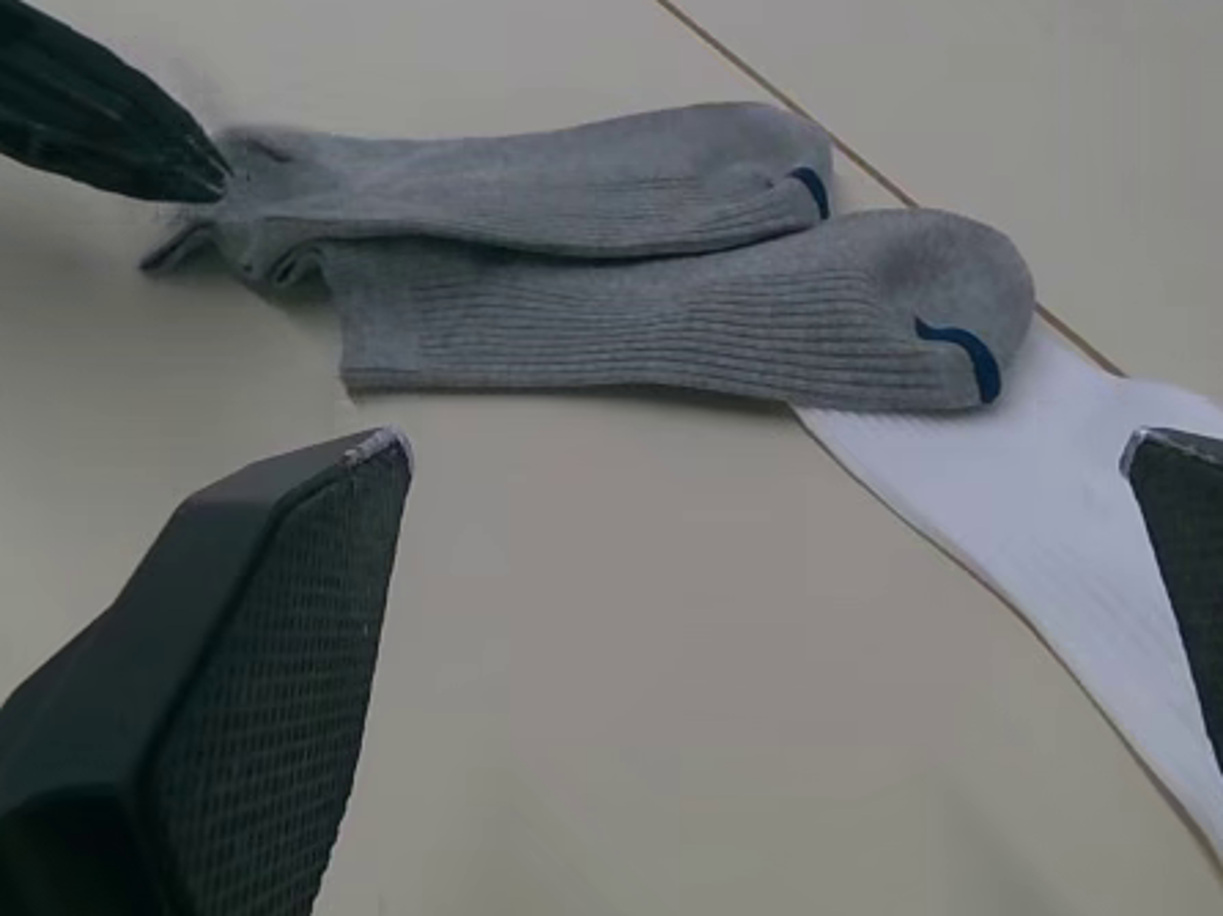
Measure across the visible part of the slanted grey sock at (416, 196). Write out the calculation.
Physical size ≈ 18.1 cm
Endpoints: (195, 208), (828, 175)
Size in the image = sqrt((828 - 195)^2 + (208 - 175)^2) = 634 px
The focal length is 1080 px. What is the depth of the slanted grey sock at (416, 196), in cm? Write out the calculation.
Distance from the camera = focal length * physical size / size in the image = 1080 * 18.1 / 634 = 30.8 cm
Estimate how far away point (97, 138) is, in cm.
25.6
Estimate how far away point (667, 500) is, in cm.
23.8
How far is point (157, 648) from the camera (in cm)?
6.2
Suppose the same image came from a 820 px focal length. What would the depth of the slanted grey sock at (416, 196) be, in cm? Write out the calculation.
Distance from the camera = focal length * physical size / size in the image = 820 * 18.1 / 634 = 23.4 cm
